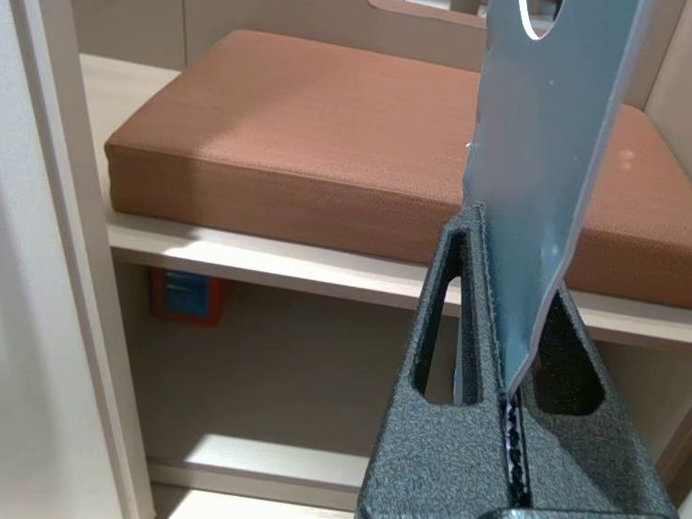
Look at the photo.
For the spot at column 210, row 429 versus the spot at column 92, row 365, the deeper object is the spot at column 210, row 429.
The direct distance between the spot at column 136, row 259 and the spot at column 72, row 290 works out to 9.4 cm.
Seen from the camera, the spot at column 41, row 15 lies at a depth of 42.5 cm.
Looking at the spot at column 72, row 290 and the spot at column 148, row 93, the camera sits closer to the spot at column 72, row 290.
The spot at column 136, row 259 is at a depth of 62.7 cm.
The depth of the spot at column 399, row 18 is 90.7 cm.
